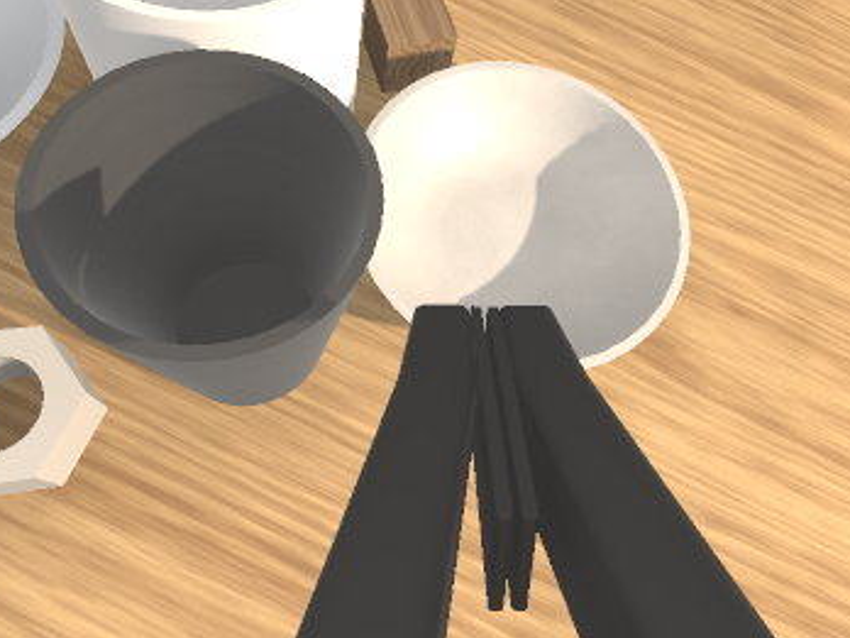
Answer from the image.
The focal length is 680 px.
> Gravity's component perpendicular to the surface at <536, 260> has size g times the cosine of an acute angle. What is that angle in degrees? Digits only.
0
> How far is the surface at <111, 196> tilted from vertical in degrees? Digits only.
7
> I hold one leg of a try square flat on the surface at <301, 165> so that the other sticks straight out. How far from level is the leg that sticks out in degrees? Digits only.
7
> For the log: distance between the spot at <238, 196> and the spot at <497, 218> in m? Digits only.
0.09
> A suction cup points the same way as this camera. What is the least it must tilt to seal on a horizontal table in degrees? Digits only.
20
